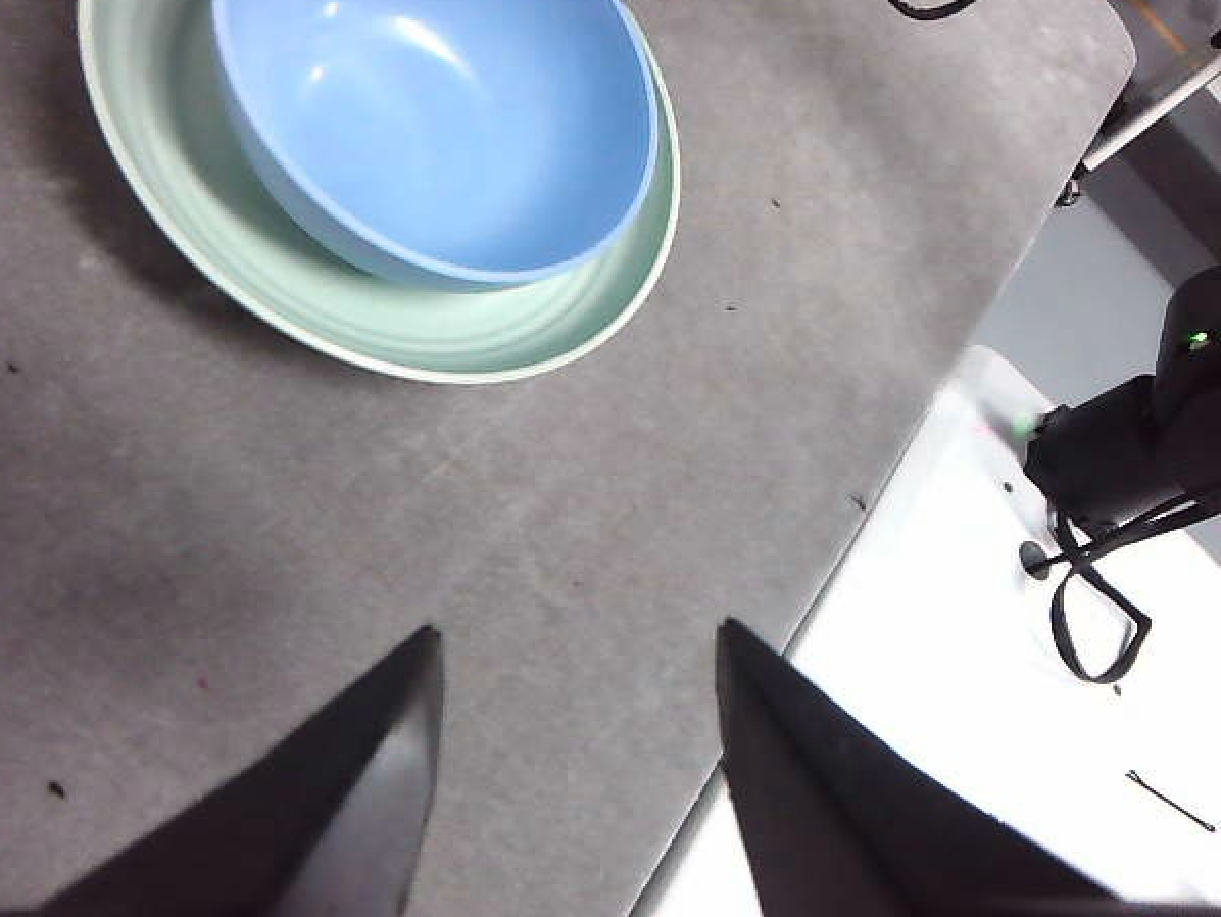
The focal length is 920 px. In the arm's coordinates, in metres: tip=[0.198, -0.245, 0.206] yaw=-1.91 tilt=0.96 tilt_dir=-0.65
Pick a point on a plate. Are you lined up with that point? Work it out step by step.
Plate: at (221, 223)
Going straight down, the gripper lands at: (334, 829)
Error right in the image ≈ -0.066 m
Error up in the image ≈ 0.184 m
Image right, in the arm's axes = (cos(yaw), sin(yaw)) = (cos(-1.91), sin(-1.91)) = (-0.333, -0.943)
Image up, in the arm's axes = (-sin(yaw), cos(yaw)) = (0.943, -0.333)
Move = error right * image right + error up * image up = -0.066 * (-0.333, -0.943) + 0.184 * (0.943, -0.333) = (0.195, 0.001) m
Goal = tip + move = (0.198, -0.245) + (0.195, 0.001) = (0.393, -0.244) m
Distance to move = sqrt(0.195^2 + 0.001^2) = 0.195 m
Lined up (within 0.02 m)? 0.195 >= 0.02, so no
